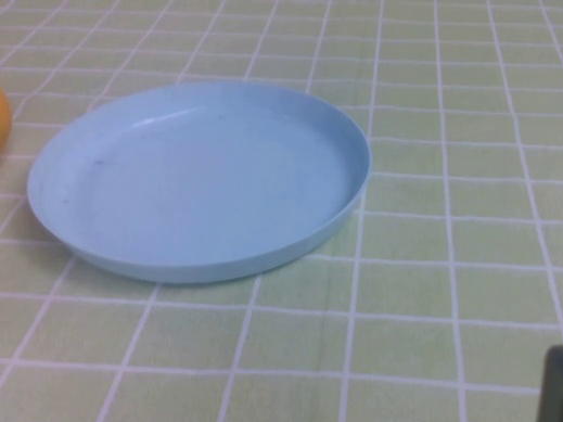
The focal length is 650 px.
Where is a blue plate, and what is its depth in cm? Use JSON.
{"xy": [327, 207], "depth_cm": 35.6}
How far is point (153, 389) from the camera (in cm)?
27.2
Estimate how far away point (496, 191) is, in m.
0.38
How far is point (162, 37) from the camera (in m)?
0.52
